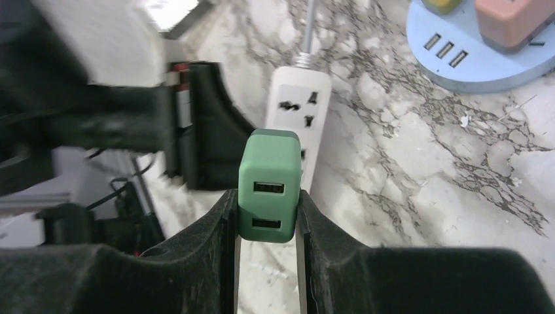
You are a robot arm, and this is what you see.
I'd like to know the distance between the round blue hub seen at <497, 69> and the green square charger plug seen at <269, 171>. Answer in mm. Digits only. 179
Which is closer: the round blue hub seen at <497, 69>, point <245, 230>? point <245, 230>
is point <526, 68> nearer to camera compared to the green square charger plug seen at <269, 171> nope
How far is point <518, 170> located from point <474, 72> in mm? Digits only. 76
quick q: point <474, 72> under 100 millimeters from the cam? nope
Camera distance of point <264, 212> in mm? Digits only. 120
